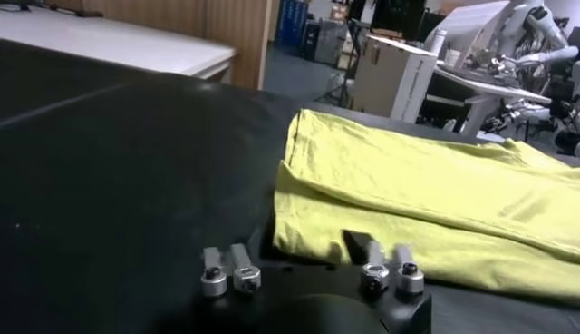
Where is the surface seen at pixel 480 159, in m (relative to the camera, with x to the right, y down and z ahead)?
(0.311, -0.015, 0.483)

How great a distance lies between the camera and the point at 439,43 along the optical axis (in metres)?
1.720

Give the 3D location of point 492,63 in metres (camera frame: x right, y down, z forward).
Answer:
(1.628, -0.840, 2.376)

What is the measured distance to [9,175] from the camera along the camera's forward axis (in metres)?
0.251

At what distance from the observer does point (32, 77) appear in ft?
1.500

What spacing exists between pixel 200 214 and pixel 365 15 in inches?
127.00

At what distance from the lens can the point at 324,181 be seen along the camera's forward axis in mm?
329

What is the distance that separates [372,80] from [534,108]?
125.1 centimetres

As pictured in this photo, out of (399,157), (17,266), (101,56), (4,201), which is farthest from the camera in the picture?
(101,56)

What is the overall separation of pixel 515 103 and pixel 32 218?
251.0 centimetres

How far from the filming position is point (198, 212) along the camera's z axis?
255 mm

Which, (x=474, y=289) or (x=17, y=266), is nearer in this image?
(x=17, y=266)

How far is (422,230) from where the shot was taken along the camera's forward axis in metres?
0.273

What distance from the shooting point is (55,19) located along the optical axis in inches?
36.77

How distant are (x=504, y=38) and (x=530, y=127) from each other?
6.050ft

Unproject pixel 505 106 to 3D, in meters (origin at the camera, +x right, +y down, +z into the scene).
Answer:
(1.446, -0.416, 1.986)

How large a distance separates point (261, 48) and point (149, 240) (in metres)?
0.941

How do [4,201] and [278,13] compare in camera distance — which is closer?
[4,201]

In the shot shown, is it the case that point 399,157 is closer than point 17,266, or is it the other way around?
point 17,266

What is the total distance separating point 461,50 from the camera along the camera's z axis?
7.261 feet

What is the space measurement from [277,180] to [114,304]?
177 millimetres

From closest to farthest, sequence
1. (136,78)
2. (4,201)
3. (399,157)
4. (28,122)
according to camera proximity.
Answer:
(4,201) → (28,122) → (399,157) → (136,78)

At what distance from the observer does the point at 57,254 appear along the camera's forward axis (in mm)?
192
